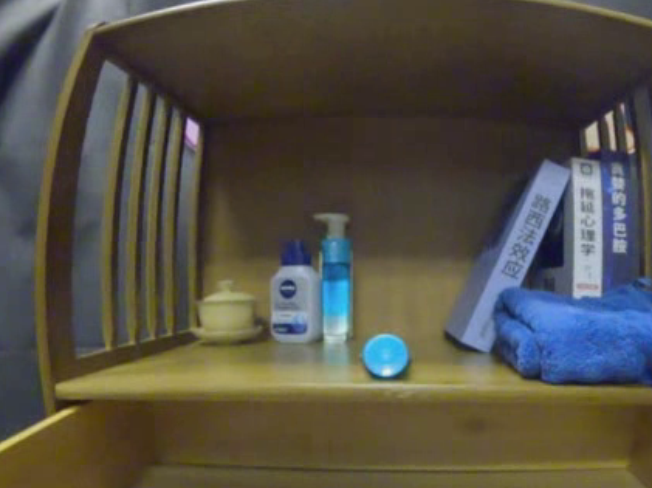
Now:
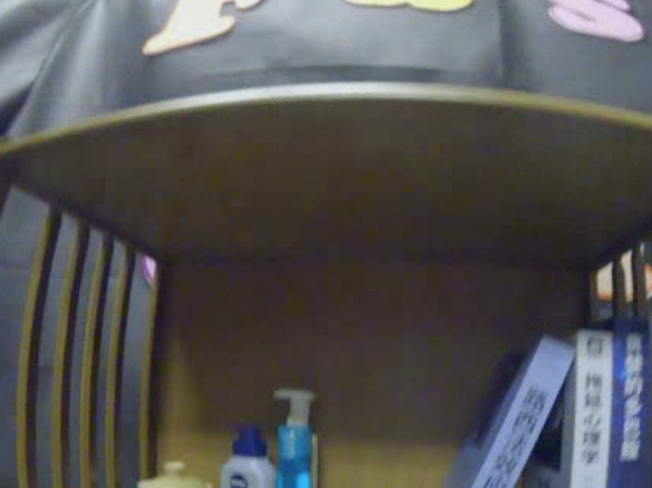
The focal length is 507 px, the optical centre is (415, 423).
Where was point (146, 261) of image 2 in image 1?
[193, 125]
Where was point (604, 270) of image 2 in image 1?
[591, 127]
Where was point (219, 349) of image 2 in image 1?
[260, 192]
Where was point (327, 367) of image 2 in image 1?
[356, 202]
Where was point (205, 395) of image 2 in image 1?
[246, 231]
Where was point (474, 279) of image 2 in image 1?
[481, 132]
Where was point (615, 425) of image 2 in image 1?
[606, 227]
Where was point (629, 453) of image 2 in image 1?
[619, 248]
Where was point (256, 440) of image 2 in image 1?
[302, 252]
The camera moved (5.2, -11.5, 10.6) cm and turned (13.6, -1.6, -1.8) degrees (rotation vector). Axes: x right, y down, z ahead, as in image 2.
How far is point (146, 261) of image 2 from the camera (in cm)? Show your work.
In image 1: (193, 125)
Lens distortion: too large to triangulate
Depth ≈ 53.4 cm
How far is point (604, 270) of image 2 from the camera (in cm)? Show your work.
In image 1: (591, 127)
Lens distortion: too large to triangulate
Depth ≈ 54.8 cm
